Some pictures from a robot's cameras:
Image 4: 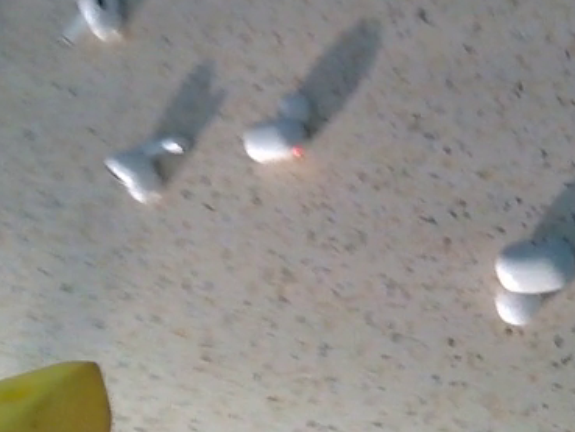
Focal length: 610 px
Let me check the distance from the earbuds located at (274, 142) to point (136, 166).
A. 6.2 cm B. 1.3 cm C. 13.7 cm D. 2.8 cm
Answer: A
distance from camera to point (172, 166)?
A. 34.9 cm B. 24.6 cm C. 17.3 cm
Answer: B
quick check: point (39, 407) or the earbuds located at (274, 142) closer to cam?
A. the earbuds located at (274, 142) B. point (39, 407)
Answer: B
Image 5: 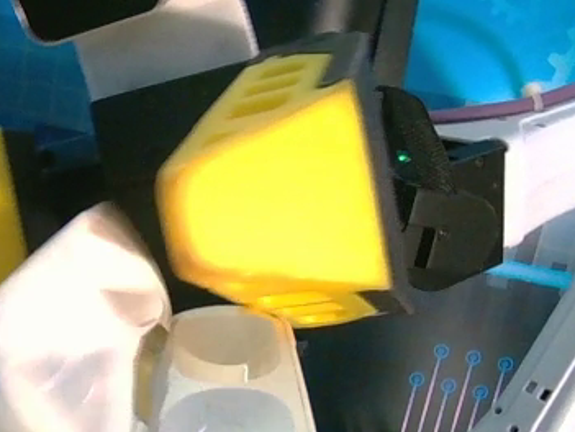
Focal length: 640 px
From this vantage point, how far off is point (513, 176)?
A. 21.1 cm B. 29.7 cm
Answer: B
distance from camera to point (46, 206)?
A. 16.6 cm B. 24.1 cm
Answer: A
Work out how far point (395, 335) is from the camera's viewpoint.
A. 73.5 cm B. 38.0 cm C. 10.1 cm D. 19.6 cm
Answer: A
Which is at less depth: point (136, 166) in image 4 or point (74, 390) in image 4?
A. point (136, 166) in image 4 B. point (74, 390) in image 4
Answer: B
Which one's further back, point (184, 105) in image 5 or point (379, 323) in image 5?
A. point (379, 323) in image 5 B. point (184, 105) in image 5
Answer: A
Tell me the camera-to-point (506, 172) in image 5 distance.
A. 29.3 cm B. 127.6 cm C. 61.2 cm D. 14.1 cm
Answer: A
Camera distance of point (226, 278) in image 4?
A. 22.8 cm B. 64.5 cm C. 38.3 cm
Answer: A
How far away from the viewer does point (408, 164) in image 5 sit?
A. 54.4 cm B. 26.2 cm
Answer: B
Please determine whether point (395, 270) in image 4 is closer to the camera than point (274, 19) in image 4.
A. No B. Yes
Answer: B
